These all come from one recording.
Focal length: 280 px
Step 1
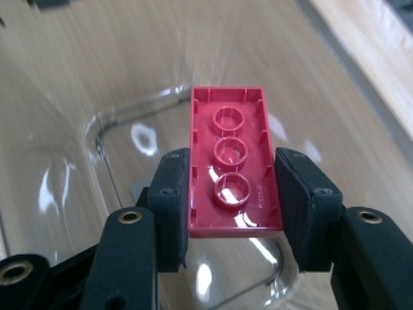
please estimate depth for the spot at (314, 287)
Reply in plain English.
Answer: That's 8.5 inches.
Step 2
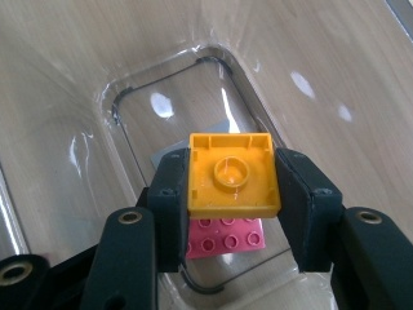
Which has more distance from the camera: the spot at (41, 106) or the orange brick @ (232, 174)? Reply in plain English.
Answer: Probably the spot at (41, 106).
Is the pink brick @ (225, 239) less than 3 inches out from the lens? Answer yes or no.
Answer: no
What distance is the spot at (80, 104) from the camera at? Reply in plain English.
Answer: 9.0 inches, roughly.
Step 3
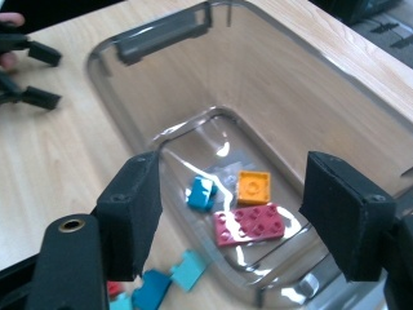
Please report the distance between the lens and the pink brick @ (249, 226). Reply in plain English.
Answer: Around 10.3 inches.
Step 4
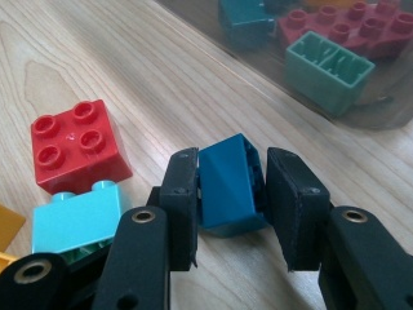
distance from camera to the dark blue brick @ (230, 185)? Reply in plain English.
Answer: 3.3 inches or so.
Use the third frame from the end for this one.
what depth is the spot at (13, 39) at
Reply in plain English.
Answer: The depth is 9.4 inches.
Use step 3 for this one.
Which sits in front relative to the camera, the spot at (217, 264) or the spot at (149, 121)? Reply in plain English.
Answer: The spot at (217, 264) is the nearer one.
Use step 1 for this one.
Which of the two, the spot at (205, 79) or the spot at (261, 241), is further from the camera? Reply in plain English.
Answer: Farther: the spot at (205, 79)
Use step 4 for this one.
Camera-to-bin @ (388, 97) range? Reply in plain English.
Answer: Approximately 4.7 inches.
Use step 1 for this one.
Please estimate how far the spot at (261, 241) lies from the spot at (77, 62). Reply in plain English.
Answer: That's roughly 9.1 inches.
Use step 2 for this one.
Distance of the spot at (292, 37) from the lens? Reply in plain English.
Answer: It's about 9.7 inches away.
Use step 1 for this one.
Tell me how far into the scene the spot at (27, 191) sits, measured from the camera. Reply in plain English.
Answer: The depth is 8.6 inches.
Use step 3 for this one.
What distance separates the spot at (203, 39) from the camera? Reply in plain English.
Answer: Depth: 11.2 inches.
